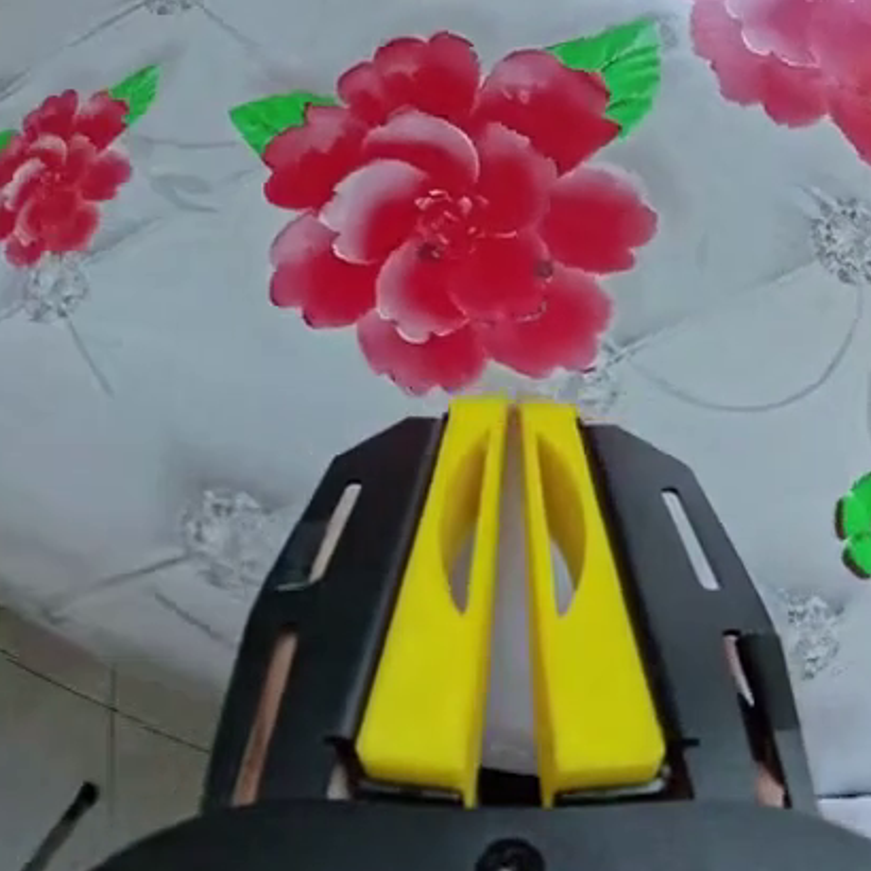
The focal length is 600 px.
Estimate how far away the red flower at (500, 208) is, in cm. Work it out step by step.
Actual size: about 14.0 cm
Edges: (291, 221), (641, 200)
Size in the image = sqrt((641 - 291)^2 + (221 - 200)^2) = 351 px
Distance from the camera = focal length * actual size / size in the image = 600 * 14.0 / 351 = 23.9 cm
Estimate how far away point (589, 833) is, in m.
0.049
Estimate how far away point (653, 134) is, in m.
0.230
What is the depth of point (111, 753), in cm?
107.3
